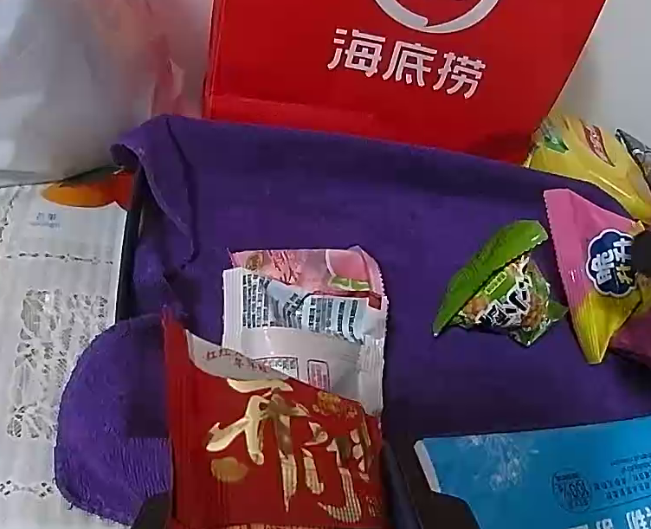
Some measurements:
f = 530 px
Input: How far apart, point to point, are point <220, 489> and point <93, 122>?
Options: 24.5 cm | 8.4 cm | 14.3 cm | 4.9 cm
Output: 24.5 cm
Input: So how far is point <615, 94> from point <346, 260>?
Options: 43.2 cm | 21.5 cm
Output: 43.2 cm
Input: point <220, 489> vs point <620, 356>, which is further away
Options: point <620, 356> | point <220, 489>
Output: point <620, 356>
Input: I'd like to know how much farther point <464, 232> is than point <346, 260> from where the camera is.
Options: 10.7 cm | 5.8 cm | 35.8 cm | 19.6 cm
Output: 10.7 cm
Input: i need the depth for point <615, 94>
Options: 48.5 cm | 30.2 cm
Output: 48.5 cm
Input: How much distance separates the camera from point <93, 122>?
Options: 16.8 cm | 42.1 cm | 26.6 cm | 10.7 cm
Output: 26.6 cm
